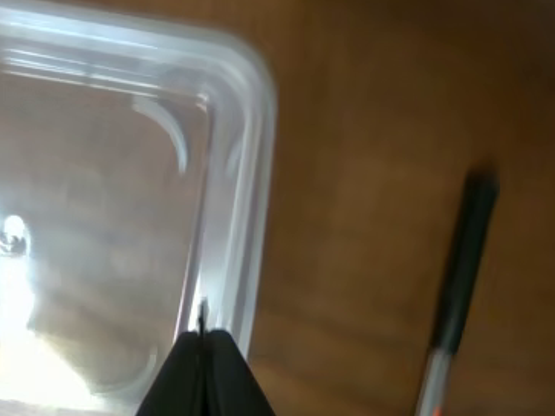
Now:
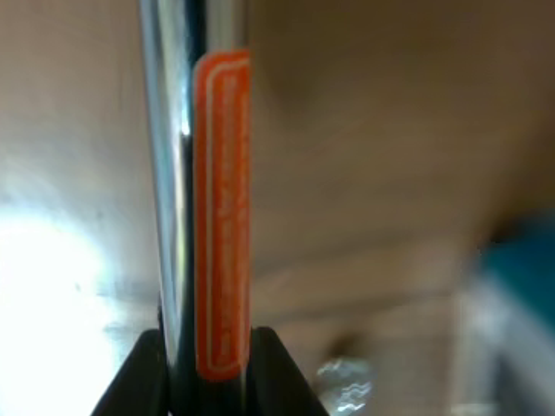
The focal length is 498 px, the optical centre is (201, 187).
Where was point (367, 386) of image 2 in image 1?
out of view
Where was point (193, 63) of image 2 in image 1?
moved
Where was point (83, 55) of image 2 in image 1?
[419, 243]
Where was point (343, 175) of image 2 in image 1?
[553, 363]
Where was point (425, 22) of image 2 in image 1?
out of view
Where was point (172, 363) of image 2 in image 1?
on the gripper
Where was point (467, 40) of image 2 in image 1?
out of view
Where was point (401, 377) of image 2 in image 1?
out of view
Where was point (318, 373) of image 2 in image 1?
out of view
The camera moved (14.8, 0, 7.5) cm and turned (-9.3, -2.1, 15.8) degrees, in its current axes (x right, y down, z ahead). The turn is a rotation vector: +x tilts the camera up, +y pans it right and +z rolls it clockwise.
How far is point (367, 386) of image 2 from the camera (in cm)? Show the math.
Match in image 1: out of view, so can't triangulate
Estimated depth ≈ 19.8 cm
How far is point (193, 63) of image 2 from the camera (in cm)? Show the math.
Match in image 1: it moved, so can't triangulate
Estimated depth ≈ 5.8 cm
